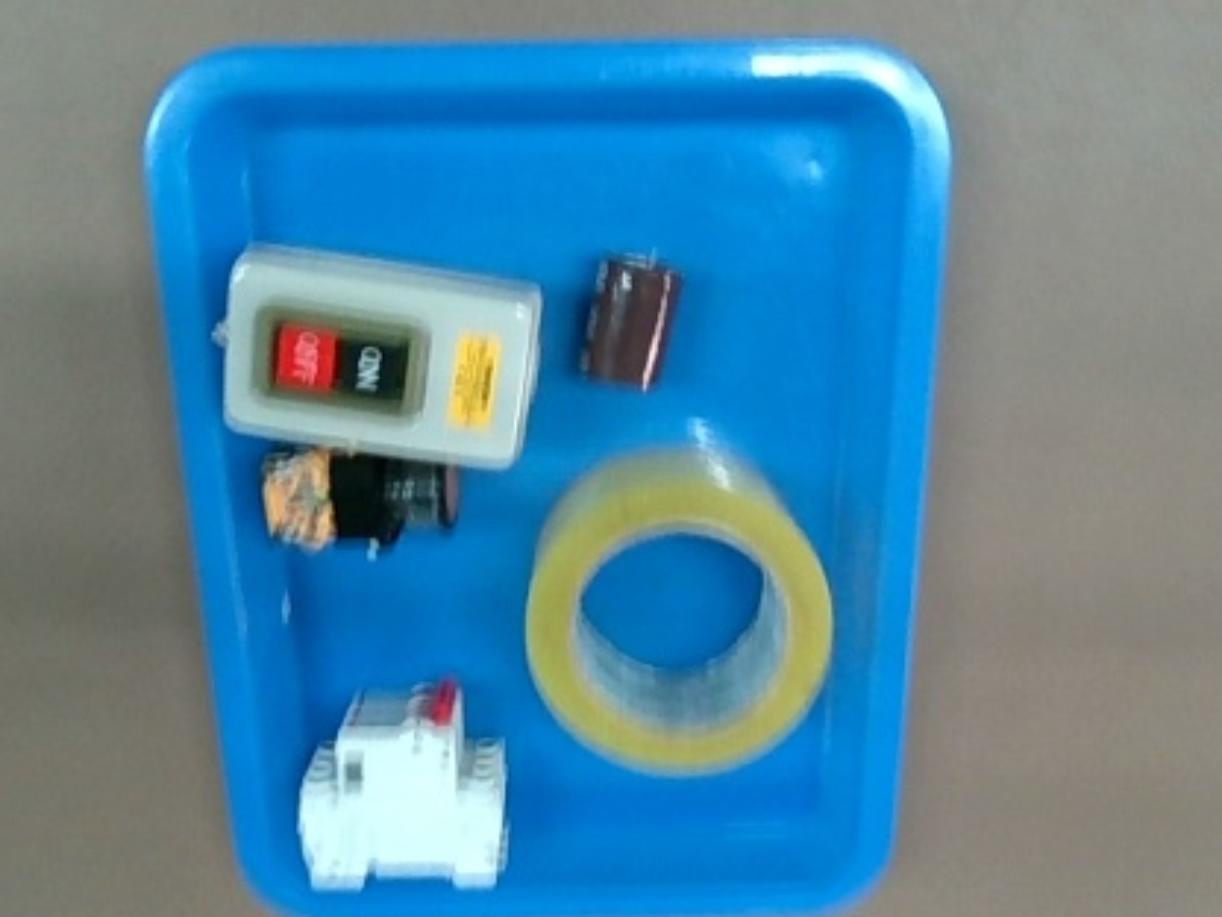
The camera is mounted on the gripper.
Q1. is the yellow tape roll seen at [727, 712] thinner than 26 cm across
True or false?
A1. true

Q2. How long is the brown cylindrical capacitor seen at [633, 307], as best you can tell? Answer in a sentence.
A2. The span of the brown cylindrical capacitor seen at [633, 307] along its longest direction is 4.3 cm.

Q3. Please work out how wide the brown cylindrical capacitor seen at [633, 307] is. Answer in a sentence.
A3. The span of the brown cylindrical capacitor seen at [633, 307] from edge to edge is 2.8 cm.

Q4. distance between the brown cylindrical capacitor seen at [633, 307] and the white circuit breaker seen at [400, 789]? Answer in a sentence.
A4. The segment joining the brown cylindrical capacitor seen at [633, 307] and the white circuit breaker seen at [400, 789] has a length of 20.2 cm.

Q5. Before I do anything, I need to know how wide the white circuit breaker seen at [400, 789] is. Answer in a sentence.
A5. The estimated width of the white circuit breaker seen at [400, 789] is 7.8 cm.

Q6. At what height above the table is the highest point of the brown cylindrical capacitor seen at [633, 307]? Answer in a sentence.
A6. Measured up from the table, the highest point of the brown cylindrical capacitor seen at [633, 307] is at 2.5 cm.

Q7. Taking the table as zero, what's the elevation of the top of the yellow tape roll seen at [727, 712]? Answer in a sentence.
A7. The top of the yellow tape roll seen at [727, 712] is 4.8 cm above the table.

